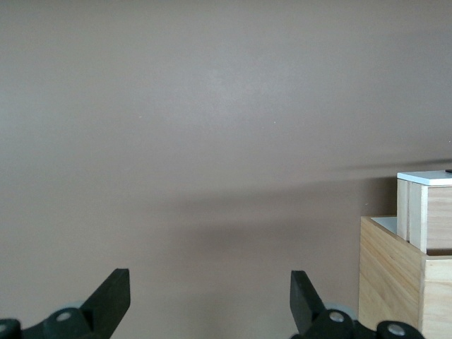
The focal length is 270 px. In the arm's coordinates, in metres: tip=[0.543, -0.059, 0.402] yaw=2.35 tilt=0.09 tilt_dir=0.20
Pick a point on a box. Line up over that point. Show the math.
Box: pixel (392, 275)
Going straight down, the gripper lands at: (233, 170)
Offset right in the picture ≈ 0.273 m
Offset up in the picture ≈ -0.164 m
Picture right, in the arm's axes = (cos(yaw), sin(yaw)) = (cos(2.35), sin(2.35)) = (-0.703, 0.711)
Picture up, in the arm's axes = (-sin(yaw), cos(yaw)) = (-0.711, -0.703)
Move = offset right · picture right + offset up · picture up = 0.273 · (-0.703, 0.711) + (-0.164) · (-0.711, -0.703) = (-0.075, 0.309) m
New position = tip + move = (0.543, -0.059) + (-0.075, 0.309) = (0.468, 0.250) m
Length of the move = √((-0.075)² + 0.309²) = 0.318 m
Lined up to begin with (within 0.02 m)? 0.318 ≥ 0.02, so no
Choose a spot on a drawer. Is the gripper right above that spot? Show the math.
Drawer: pixel (426, 205)
Going straight down, the gripper lands at: (233, 170)
Offset right in the picture ≈ 0.282 m
Offset up in the picture ≈ -0.026 m
Picture right, in the arm's axes = (cos(yaw), sin(yaw)) = (cos(2.35), sin(2.35)) = (-0.703, 0.711)
Picture up, in the arm's axes = (-sin(yaw), cos(yaw)) = (-0.711, -0.703)
Move = offset right · picture right + offset up · picture up = 0.282 · (-0.703, 0.711) + (-0.026) · (-0.711, -0.703) = (-0.180, 0.219) m
New position = tip + move = (0.543, -0.059) + (-0.180, 0.219) = (0.363, 0.160) m
Length of the move = √((-0.180)² + 0.219²) = 0.283 m
Lined up (within 0.02 m)? 0.283 ≥ 0.02, so no
